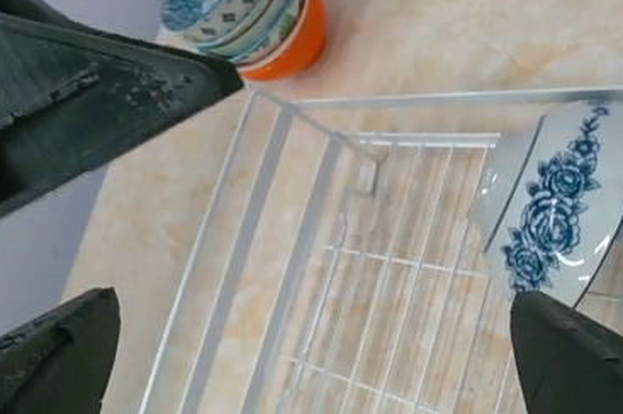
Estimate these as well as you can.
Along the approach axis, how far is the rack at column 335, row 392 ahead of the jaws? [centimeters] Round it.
13 centimeters
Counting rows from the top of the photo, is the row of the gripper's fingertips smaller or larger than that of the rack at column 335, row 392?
smaller
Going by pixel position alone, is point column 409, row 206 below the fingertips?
no
